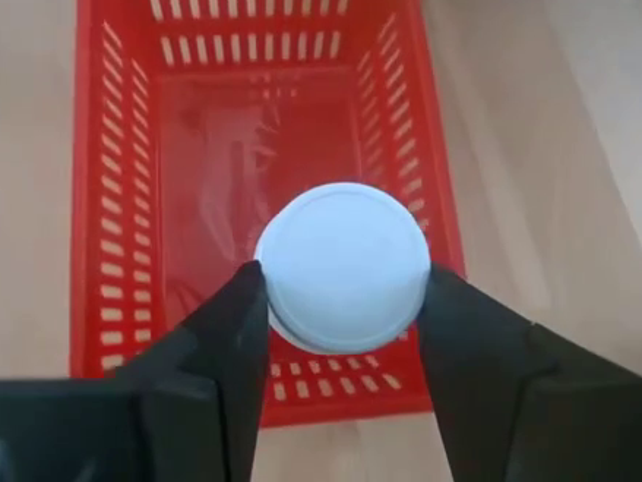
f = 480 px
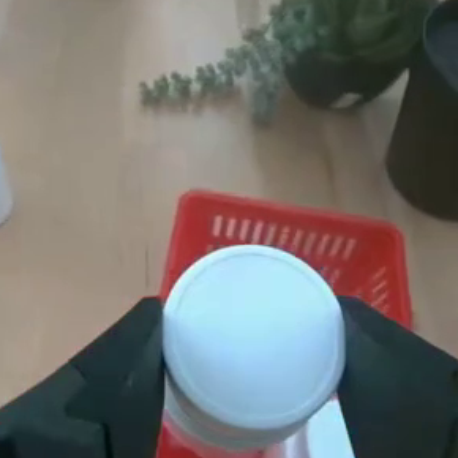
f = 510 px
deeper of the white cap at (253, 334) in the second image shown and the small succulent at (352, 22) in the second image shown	the small succulent
